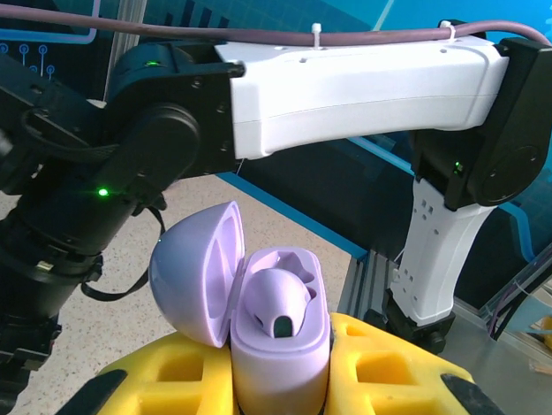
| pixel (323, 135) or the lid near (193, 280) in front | the lid near (193, 280) |
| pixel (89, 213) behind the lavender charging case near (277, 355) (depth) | 13.3 cm |
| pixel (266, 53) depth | 18.9 cm |
